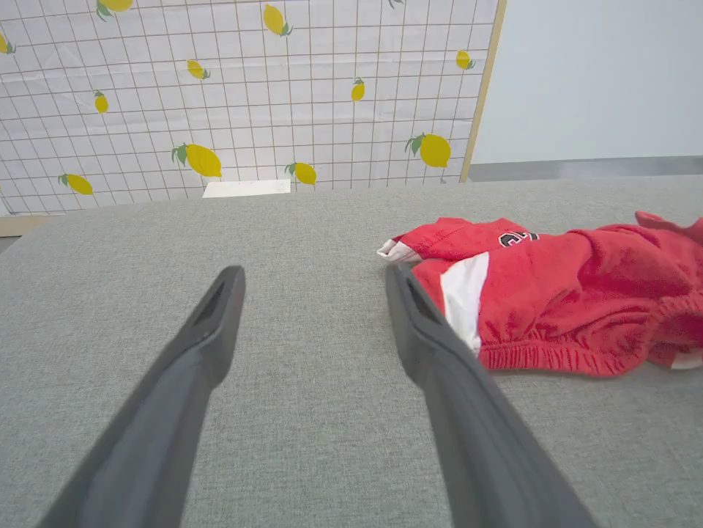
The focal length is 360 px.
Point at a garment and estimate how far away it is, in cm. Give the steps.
Location: (574, 293)
Endpoints: (582, 228), (586, 375)
Size in the image = √((586 - 582)² + (375 - 228)²) = 147 px
Actual size ≈ 9.1 cm
Distance from the camera = focal length · actual size / size in the image = 360 · 9.1 / 147 = 22.3 cm
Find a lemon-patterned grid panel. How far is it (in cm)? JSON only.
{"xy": [201, 96], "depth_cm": 81.4}
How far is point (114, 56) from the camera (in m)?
0.759
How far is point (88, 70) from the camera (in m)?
0.773
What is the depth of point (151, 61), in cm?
76.6
